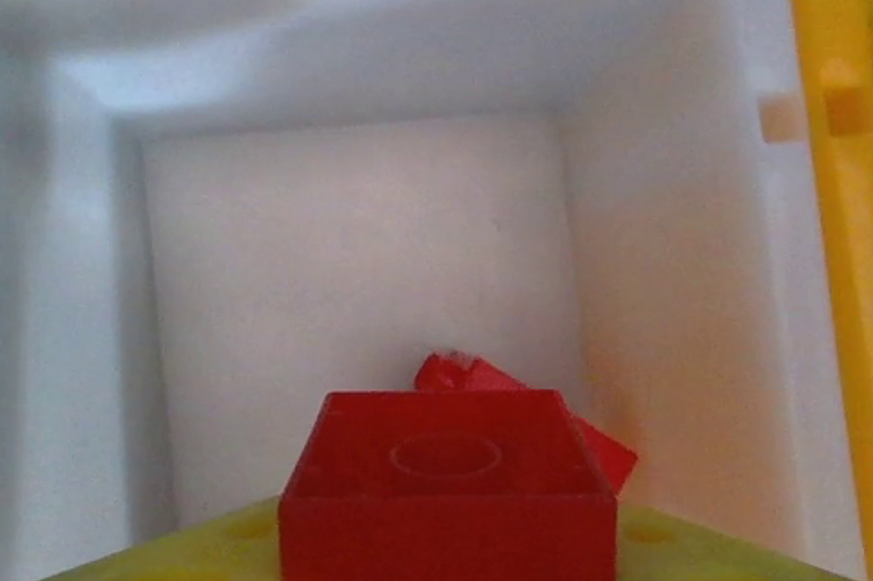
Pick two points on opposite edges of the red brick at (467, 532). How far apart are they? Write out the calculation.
Real size ≈ 3.3 cm
Edges: (279, 532), (616, 532)
Apparent size = 616 - 279 = 337 px
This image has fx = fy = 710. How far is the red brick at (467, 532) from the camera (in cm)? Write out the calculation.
Distance from the camera = focal length · real size / apparent size = 710 · 3.3 / 337 = 7.0 cm
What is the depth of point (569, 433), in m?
0.09
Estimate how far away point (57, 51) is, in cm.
10.5
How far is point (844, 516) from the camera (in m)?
0.10
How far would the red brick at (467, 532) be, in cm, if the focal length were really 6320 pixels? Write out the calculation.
Distance from the camera = focal length · real size / apparent size = 6320 · 3.3 / 337 = 61.9 cm
